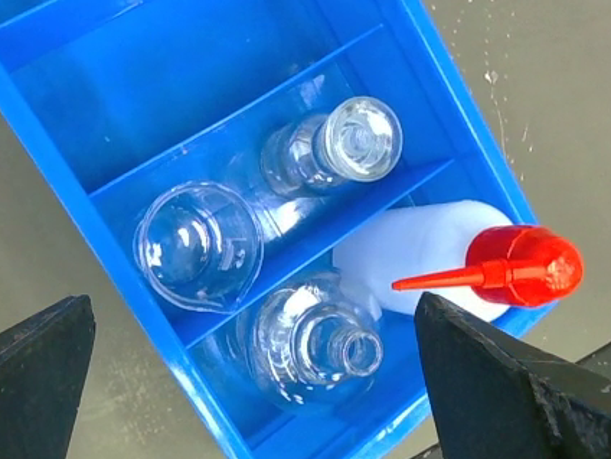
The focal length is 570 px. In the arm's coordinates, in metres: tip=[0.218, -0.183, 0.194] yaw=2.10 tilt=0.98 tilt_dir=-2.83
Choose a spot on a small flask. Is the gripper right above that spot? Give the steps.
Small flask: pixel (350, 143)
Spot straight below the gripper: (182, 299)
Error right in the image ≈ 0.072 m
Error up in the image ≈ 0.069 m
Image right, in the arm's axes = (cos(yaw), sin(yaw)) = (cos(2.10), sin(2.10)) = (-0.505, 0.863)
Image up, in the arm's axes = (-sin(yaw), cos(yaw)) = (-0.863, -0.505)
Move = error right × image right + error up × image up = 0.072 × (-0.505, 0.863) + 0.069 × (-0.863, -0.505) = (-0.096, 0.027) m
Target = tip + move = (0.218, -0.183) + (-0.096, 0.027) = (0.122, -0.156) m
Distance to move = √((-0.096)² + 0.027²) = 0.100 m
Lined up (within 0.02 m)? 0.100 ≥ 0.02, so no
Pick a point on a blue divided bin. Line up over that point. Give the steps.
Blue divided bin: pixel (143, 31)
Spot straight below the gripper: (182, 299)
Error right in the image ≈ -0.012 m
Error up in the image ≈ 0.150 m
Image right, in the arm's axes = (cos(yaw), sin(yaw)) = (cos(2.10), sin(2.10)) = (-0.505, 0.863)
Image up, in the arm's axes = (-sin(yaw), cos(yaw)) = (-0.863, -0.505)
Move = error right × image right + error up × image up = -0.012 × (-0.505, 0.863) + 0.150 × (-0.863, -0.505) = (-0.123, -0.086) m
Target = tip + move = (0.218, -0.183) + (-0.123, -0.086) = (0.095, -0.269) m
Distance to move = √((-0.123)² + (-0.086)²) = 0.150 m
Lined up before moving (within 0.02 m)? 0.150 ≥ 0.02, so no
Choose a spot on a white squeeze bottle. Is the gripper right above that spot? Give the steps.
White squeeze bottle: pixel (463, 251)
Spot straight below the gripper: (182, 299)
Error right in the image ≈ 0.115 m
Error up in the image ≈ 0.021 m
Image right, in the arm's axes = (cos(yaw), sin(yaw)) = (cos(2.10), sin(2.10)) = (-0.505, 0.863)
Image up, in the arm's axes = (-sin(yaw), cos(yaw)) = (-0.863, -0.505)
Move = error right × image right + error up × image up = 0.115 × (-0.505, 0.863) + 0.021 × (-0.863, -0.505) = (-0.076, 0.089) m
Target = tip + move = (0.218, -0.183) + (-0.076, 0.089) = (0.142, -0.094) m
Distance to move = √((-0.076)² + 0.089²) = 0.117 m
Lined up (within 0.02 m)? 0.117 ≥ 0.02, so no
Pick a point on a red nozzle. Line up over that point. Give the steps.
Red nozzle: pixel (518, 266)
Spot straight below the gripper: (182, 299)
Error right in the image ≈ 0.116 m
Error up in the image ≈ 0.013 m
Image right, in the arm's axes = (cos(yaw), sin(yaw)) = (cos(2.10), sin(2.10)) = (-0.505, 0.863)
Image up, in the arm's axes = (-sin(yaw), cos(yaw)) = (-0.863, -0.505)
Move = error right × image right + error up × image up = 0.116 × (-0.505, 0.863) + 0.013 × (-0.863, -0.505) = (-0.070, 0.094) m
Target = tip + move = (0.218, -0.183) + (-0.070, 0.094) = (0.148, -0.089) m
Distance to move = √((-0.070)² + 0.094²) = 0.117 m
Lined up before moving (within 0.02 m)? 0.117 ≥ 0.02, so no
